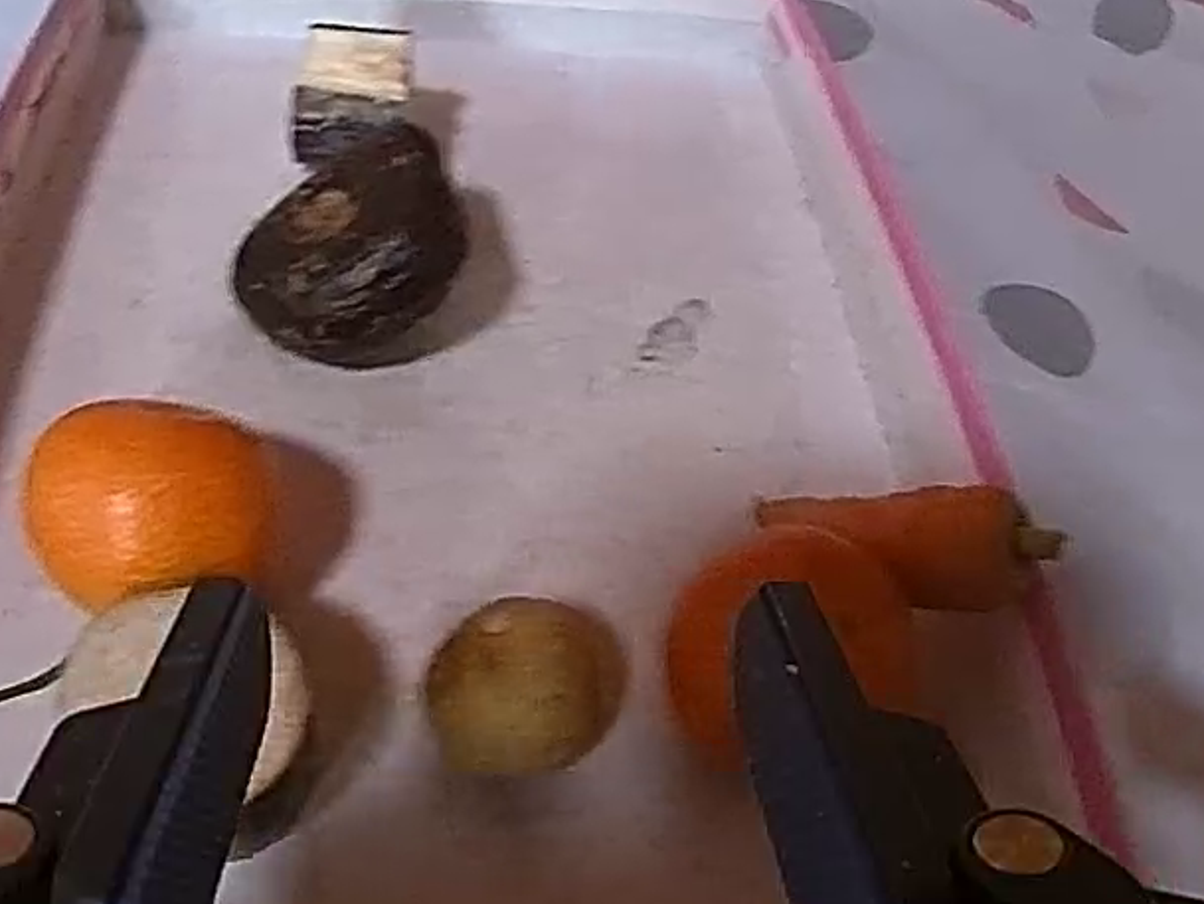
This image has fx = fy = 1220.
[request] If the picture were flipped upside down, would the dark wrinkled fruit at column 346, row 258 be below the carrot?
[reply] Yes
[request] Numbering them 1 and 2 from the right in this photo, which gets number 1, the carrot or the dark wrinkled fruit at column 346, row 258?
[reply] The carrot
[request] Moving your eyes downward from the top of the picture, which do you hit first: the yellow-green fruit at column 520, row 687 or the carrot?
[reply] The carrot
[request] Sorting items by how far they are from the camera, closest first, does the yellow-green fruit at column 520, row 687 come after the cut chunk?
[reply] No
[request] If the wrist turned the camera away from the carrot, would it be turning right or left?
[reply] Left
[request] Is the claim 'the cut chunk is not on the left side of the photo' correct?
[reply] No
